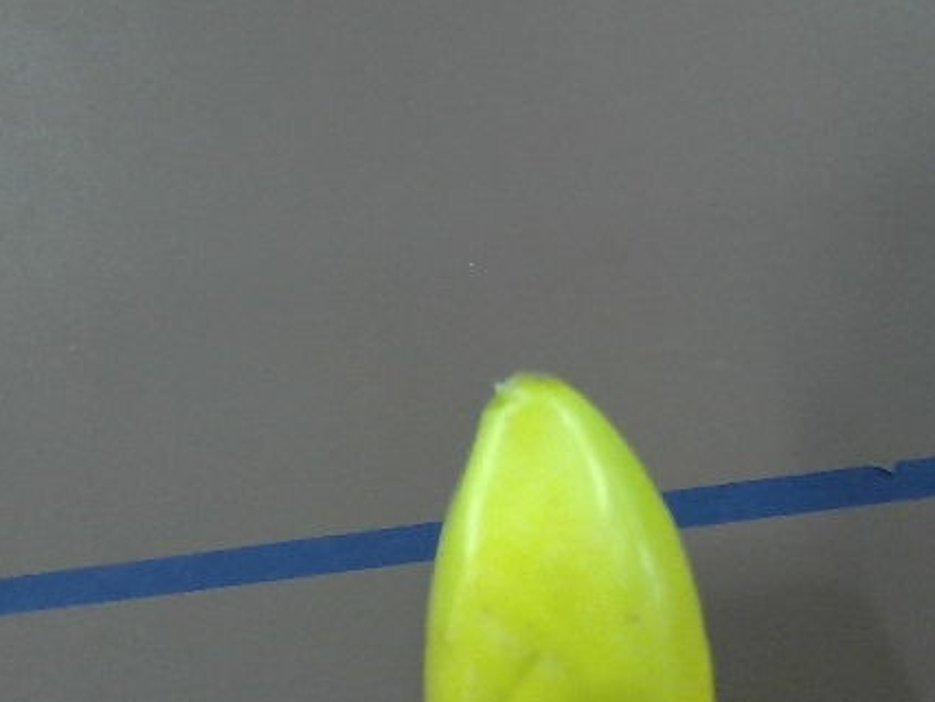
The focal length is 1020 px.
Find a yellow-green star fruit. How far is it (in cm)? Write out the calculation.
Location: (567, 661)
Edge pixels: (431, 606), (699, 606)
Apparent size = 699 − 431 = 268 px
Actual size ≈ 3.6 cm
Depth = focal length × actual size ÷ apparent size = 1020 × 3.6 ÷ 268 = 13.7 cm
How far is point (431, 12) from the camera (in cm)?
31.6
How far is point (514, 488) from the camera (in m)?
0.136
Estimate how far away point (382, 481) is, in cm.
28.6
